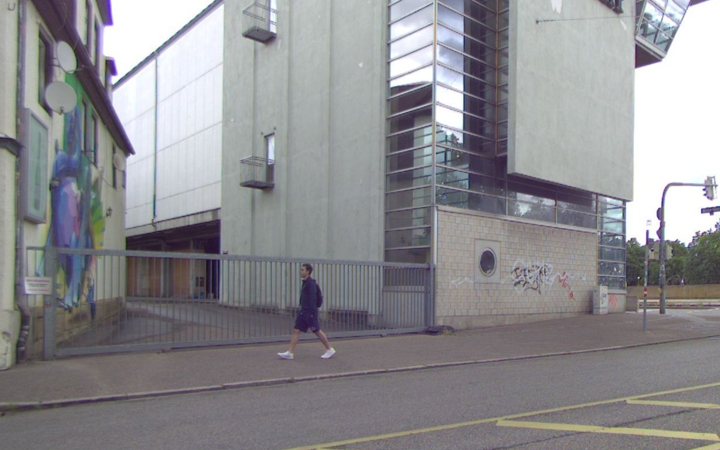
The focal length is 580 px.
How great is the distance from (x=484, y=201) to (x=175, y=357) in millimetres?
11684

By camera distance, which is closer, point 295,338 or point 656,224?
point 295,338

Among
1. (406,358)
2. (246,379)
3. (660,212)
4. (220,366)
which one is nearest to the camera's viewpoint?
(246,379)

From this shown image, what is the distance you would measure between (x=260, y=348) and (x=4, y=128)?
225 inches

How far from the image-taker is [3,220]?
34.6 feet

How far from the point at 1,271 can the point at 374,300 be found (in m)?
10.8

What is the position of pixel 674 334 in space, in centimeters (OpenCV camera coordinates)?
(841, 278, 1440)

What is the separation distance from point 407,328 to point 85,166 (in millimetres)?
10233

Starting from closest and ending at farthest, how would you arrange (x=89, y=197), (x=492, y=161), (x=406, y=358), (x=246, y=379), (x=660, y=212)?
(x=246, y=379)
(x=406, y=358)
(x=89, y=197)
(x=492, y=161)
(x=660, y=212)

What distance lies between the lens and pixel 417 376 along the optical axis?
8878 millimetres

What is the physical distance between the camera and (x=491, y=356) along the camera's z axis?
37.7ft

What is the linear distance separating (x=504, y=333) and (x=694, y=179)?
18537mm

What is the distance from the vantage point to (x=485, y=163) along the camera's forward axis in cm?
2018

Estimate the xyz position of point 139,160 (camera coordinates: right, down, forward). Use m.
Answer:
(-15.17, -4.18, 43.42)

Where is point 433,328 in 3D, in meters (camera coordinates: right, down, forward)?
(2.12, 2.86, 16.38)

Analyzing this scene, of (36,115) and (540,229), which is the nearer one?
(36,115)

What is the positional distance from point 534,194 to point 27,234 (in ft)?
51.6

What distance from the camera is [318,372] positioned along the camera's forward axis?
32.1 feet

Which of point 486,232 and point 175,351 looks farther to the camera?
point 486,232

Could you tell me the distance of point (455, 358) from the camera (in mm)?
11138

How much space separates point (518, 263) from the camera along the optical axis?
2001 centimetres

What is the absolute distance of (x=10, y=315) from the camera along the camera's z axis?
10.6 m

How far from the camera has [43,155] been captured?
13301 mm
